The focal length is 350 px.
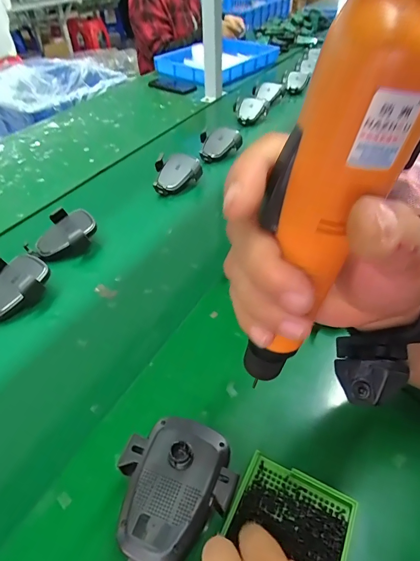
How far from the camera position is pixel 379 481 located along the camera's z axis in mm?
324

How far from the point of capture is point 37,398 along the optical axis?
0.426 m

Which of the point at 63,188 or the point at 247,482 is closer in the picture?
the point at 247,482

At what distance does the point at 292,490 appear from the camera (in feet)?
0.991

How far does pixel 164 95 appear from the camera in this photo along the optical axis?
1037mm

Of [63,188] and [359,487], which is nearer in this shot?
[359,487]

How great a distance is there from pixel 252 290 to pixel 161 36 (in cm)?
144.3

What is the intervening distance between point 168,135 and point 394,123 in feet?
2.812

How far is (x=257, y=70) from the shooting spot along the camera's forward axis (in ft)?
3.788

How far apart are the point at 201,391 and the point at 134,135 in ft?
2.300

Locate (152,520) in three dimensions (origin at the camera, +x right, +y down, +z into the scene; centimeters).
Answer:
(-4.1, 17.1, 24.8)

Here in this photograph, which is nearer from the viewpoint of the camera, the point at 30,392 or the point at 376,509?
the point at 376,509

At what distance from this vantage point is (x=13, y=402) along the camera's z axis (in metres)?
0.419

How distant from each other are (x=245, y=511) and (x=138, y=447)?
104 mm

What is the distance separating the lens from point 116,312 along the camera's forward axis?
1.560 feet

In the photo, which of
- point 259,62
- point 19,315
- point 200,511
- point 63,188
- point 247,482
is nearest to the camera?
point 200,511

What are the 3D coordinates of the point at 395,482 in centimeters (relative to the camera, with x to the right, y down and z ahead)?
(17.1, 18.7, 32.0)

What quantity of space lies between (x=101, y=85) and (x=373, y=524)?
4.064ft

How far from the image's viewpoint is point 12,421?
0.411 m

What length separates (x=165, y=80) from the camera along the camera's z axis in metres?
1.180

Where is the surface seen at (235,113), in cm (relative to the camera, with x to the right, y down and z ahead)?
(6.8, -44.0, 91.7)

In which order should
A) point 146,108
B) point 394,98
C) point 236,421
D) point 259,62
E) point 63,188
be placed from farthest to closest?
point 259,62, point 146,108, point 63,188, point 236,421, point 394,98

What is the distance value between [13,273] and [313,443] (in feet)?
1.501
